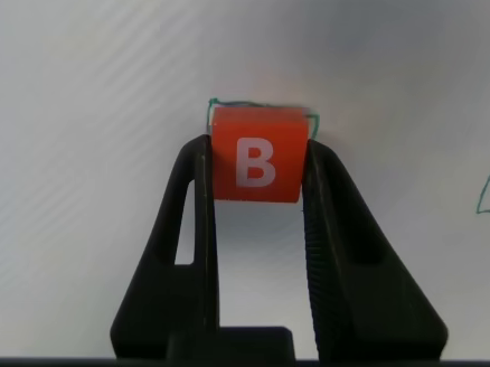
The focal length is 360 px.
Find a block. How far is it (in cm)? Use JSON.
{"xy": [258, 135], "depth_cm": 11.3}
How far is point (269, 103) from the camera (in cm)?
12.9
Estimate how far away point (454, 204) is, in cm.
14.7
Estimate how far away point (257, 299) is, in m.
0.18
